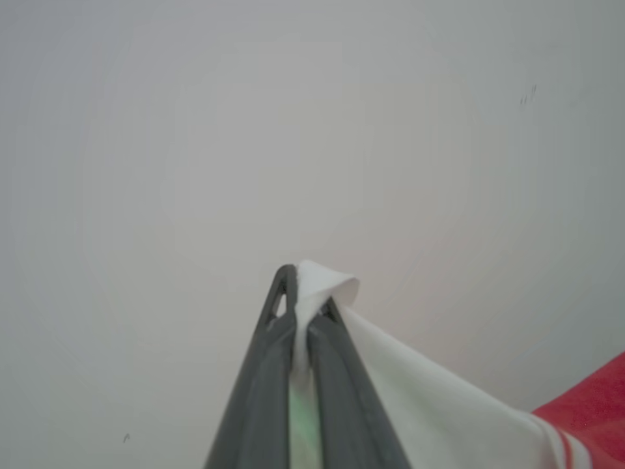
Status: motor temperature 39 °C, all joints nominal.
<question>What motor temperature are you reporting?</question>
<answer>39 °C</answer>
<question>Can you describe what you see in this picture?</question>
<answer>Your dark gripper fingers are pinching a piece of white and red fabric in front of a plain pale wall.</answer>
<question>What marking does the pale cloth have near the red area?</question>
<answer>Red stripes</answer>
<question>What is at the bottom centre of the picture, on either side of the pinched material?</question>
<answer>Those are the dark grey fingers of your gripper.</answer>
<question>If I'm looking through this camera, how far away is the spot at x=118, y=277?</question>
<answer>12.2 in</answer>
